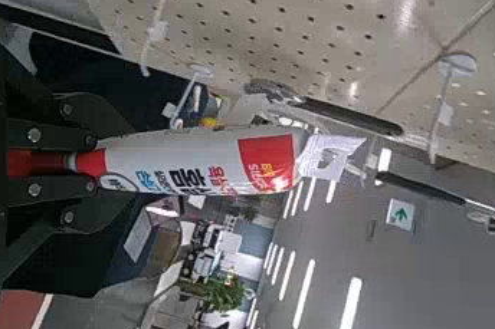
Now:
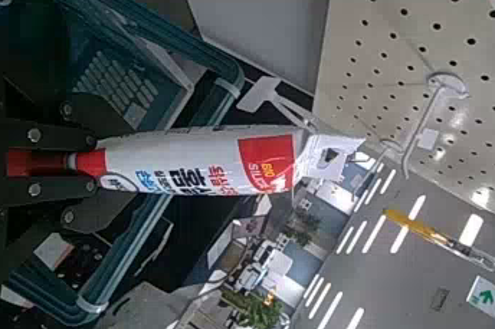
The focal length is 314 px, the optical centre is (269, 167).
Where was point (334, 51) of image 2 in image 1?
out of view
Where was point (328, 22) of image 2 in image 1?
out of view
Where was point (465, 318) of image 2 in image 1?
[391, 238]
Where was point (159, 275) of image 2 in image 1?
[79, 284]
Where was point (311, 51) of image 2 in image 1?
out of view
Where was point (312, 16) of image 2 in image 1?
out of view
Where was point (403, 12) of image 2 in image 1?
out of view
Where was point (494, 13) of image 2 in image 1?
out of view
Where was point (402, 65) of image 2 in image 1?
out of view
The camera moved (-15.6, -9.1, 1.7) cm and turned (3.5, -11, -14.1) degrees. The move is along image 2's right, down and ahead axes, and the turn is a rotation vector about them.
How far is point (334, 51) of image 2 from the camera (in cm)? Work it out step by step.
Same point in image 1: out of view, so can't triangulate
Depth ≈ 35.3 cm
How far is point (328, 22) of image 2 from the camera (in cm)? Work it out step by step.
Same point in image 1: out of view, so can't triangulate
Depth ≈ 31.9 cm
